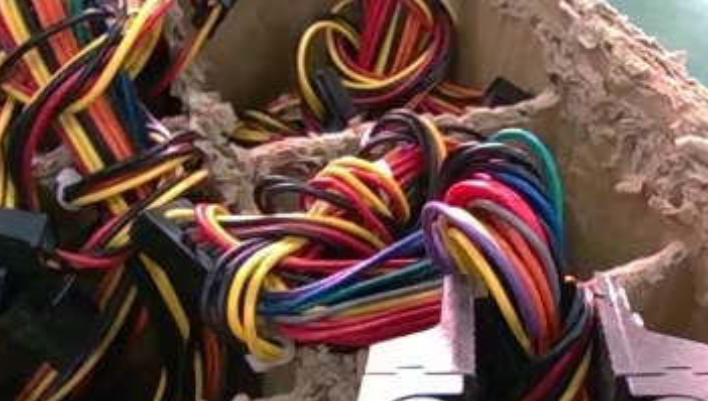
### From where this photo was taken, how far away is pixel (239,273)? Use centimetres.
About 15.5 centimetres

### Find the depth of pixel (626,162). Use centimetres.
About 21.6 centimetres

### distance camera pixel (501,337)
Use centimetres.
About 14.2 centimetres

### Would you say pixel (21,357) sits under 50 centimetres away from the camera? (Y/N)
Y

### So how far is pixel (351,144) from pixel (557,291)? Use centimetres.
About 9.4 centimetres

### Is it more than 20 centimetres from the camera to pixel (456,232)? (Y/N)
N

